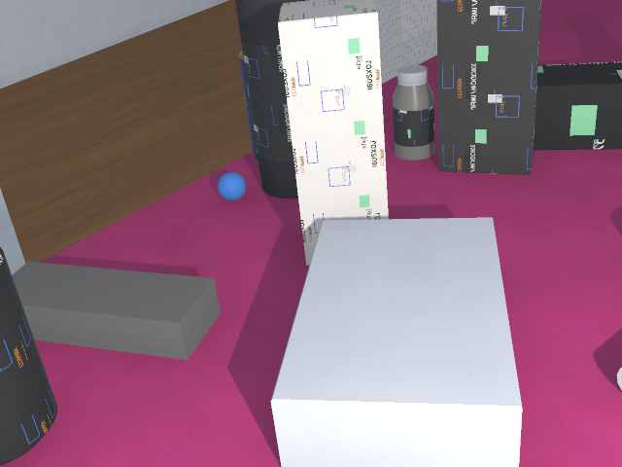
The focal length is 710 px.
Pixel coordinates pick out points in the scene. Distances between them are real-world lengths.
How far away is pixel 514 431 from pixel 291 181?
0.383 m

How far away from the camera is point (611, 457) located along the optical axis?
0.377 m

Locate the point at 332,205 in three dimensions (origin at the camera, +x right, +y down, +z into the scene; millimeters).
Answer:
(17, -22, 555)

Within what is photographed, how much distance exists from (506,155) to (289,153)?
0.690 ft

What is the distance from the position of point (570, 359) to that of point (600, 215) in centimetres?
20.2

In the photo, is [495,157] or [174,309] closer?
[174,309]

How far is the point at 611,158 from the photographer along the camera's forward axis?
2.315ft

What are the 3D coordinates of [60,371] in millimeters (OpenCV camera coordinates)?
(-173, 95, 490)

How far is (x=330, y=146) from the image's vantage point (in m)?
0.531

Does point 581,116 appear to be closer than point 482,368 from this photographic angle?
No

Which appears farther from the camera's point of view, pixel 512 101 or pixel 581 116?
pixel 581 116

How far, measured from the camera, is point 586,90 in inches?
27.58

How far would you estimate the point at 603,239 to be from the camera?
57.1 cm

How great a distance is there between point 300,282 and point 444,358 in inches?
7.69

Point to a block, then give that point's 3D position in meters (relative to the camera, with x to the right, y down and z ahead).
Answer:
(117, 308), at (-0.135, 0.052, 0.495)

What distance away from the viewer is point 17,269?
2.053m

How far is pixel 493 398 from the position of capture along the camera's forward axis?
0.353 meters

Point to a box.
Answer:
(334, 111)

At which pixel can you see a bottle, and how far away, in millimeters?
[413,114], 725 millimeters

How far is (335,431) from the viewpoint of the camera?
372mm
